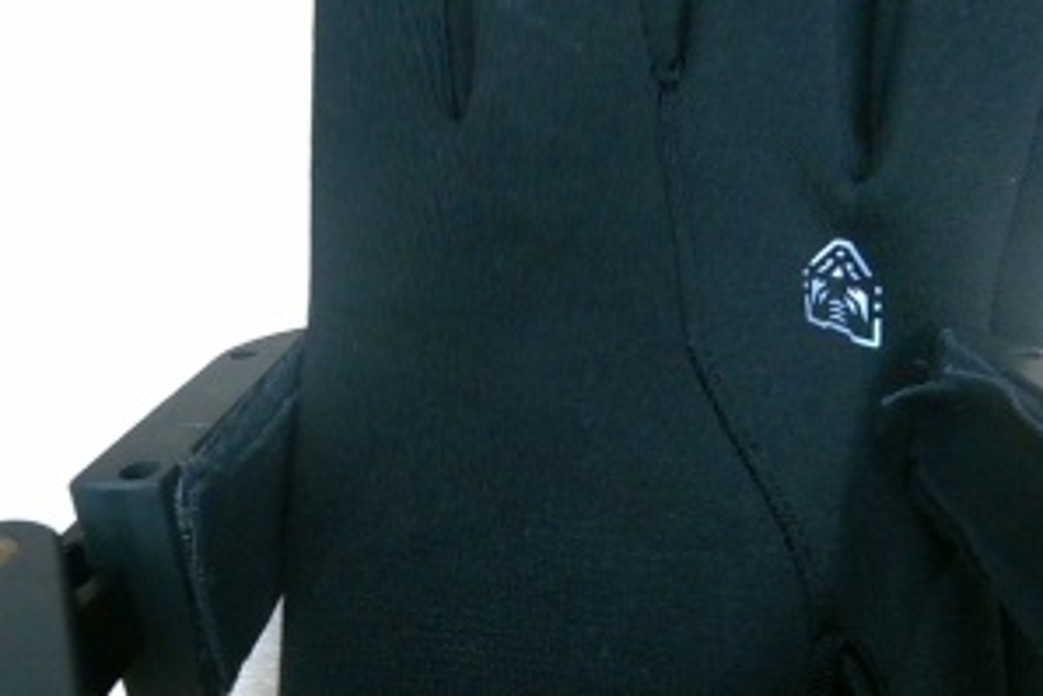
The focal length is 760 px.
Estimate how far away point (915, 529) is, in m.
0.10
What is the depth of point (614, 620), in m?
0.09
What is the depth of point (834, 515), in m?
0.09
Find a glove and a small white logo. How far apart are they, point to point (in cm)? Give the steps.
Glove: pixel (652, 403), depth ≈ 9.3 cm
Small white logo: pixel (841, 292), depth ≈ 9.9 cm
Offset in the image plane ≈ 2.9 cm
Depth offset = 9.9 − 9.3 = 0.6 cm
Total distance = √(offset in the image plane² + depth offset²) = √(2.9² + 0.6²) = 3.0 cm
